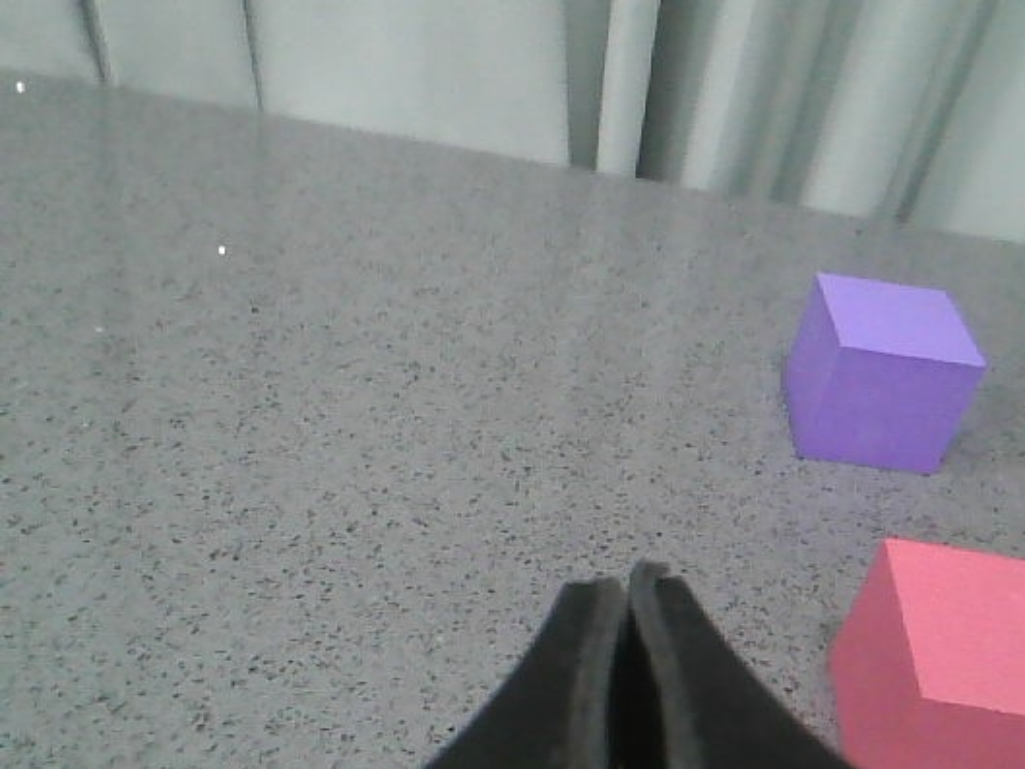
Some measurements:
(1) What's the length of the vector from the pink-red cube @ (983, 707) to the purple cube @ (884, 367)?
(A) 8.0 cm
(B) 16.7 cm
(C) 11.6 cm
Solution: (B) 16.7 cm
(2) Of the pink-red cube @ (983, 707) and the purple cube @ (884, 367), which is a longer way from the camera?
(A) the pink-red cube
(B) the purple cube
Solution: (B) the purple cube
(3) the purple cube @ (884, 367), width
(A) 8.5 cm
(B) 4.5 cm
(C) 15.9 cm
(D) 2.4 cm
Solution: (A) 8.5 cm
